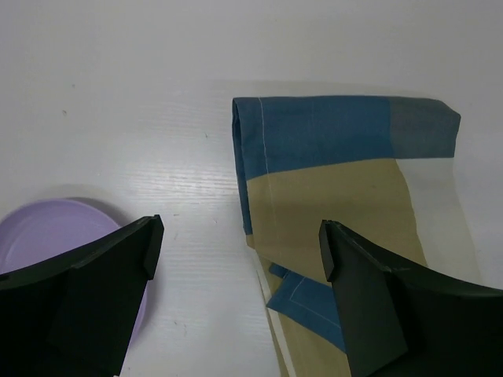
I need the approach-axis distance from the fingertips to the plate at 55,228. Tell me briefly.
Approx. 105 millimeters.
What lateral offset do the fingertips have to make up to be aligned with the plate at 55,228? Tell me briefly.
Just about 218 millimeters left.
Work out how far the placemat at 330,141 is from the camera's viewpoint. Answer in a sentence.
It's roughly 286 millimeters from the lens.
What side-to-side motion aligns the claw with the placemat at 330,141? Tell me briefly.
Around 78 millimeters right.
